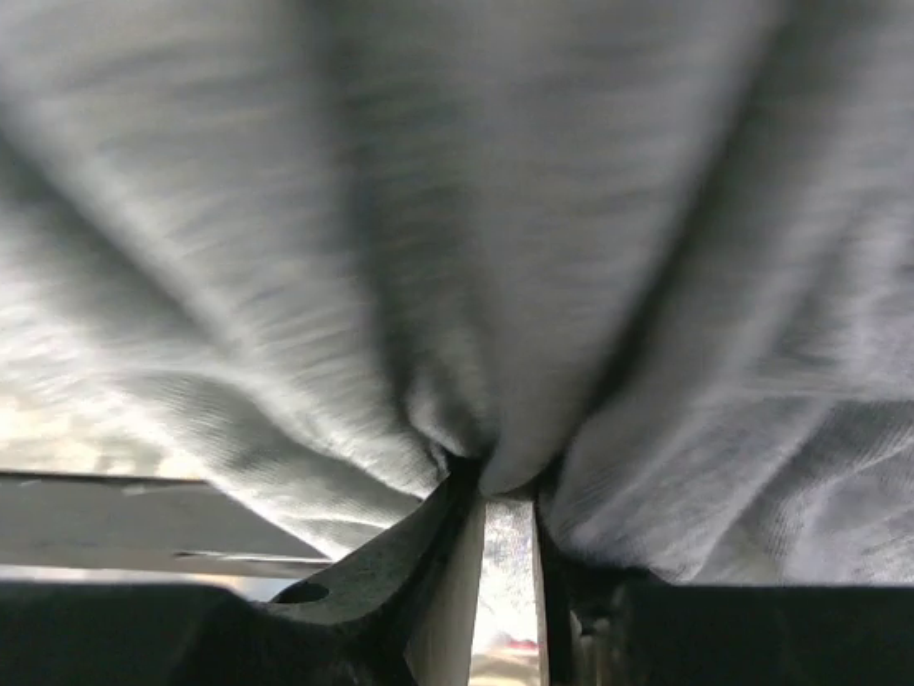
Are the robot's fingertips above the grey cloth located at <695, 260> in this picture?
No.

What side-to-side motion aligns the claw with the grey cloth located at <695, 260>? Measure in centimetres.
2.7 cm right, more or less.

